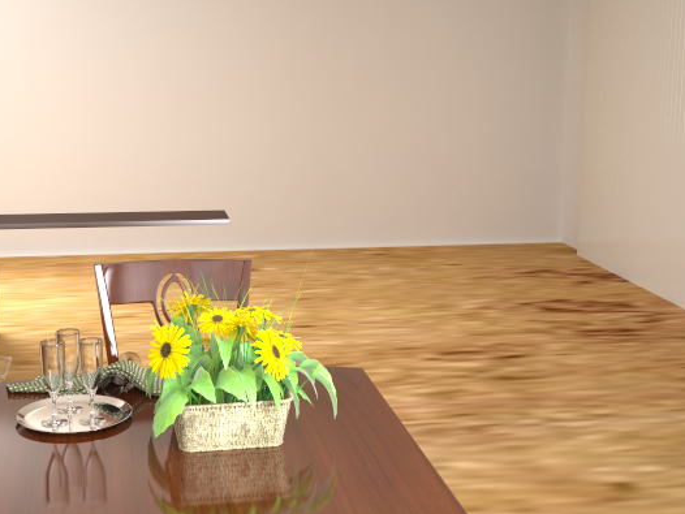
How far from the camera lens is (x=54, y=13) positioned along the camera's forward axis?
6990 millimetres

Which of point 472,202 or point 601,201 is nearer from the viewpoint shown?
point 601,201

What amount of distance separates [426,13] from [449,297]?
215 cm

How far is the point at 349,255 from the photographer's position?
7.35 metres

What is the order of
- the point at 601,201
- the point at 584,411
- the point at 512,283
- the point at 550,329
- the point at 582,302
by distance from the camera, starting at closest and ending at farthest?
the point at 584,411, the point at 550,329, the point at 582,302, the point at 512,283, the point at 601,201

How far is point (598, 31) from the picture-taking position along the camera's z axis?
276 inches

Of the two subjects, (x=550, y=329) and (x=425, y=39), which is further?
(x=425, y=39)

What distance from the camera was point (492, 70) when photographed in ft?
24.9

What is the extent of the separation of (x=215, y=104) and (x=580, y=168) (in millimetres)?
2410

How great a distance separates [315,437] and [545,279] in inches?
195

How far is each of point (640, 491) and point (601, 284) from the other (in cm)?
303

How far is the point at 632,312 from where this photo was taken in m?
5.98

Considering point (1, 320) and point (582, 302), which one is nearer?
point (1, 320)

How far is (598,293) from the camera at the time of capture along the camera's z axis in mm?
6401

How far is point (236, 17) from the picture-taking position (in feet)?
23.6

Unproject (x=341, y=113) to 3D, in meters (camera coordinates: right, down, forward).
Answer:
(0.00, -0.93, 7.46)

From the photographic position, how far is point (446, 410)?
14.6ft

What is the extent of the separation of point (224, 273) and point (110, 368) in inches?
16.5

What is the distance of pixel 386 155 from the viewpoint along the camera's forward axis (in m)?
7.57

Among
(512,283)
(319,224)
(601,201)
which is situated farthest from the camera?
(319,224)

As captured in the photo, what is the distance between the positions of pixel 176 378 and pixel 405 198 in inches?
231

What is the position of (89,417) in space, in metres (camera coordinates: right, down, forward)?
(-0.45, 0.28, 2.03)

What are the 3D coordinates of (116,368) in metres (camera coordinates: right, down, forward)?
(-0.43, 0.21, 2.17)
